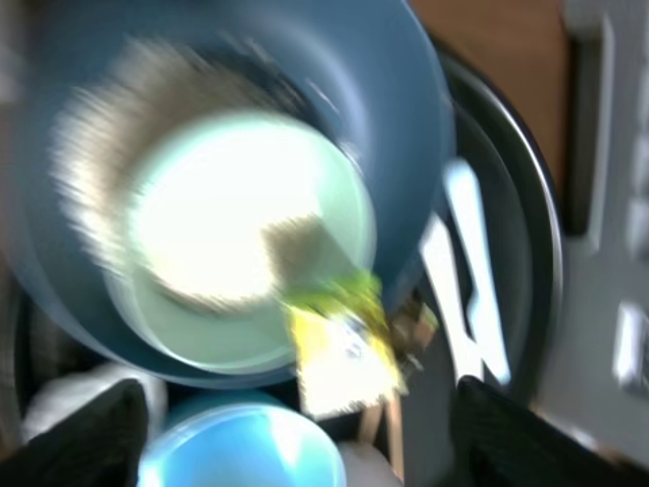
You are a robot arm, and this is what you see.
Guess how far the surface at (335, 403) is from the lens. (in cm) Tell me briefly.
Roughly 21.1cm from the viewpoint.

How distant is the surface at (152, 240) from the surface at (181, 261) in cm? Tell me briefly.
Around 1.9cm, point to point.

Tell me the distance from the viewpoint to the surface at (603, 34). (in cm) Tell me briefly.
Close to 29.5cm.

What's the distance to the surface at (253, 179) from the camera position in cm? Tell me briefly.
Maybe 23.1cm.

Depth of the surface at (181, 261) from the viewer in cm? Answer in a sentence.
It's roughly 22.4cm from the lens.

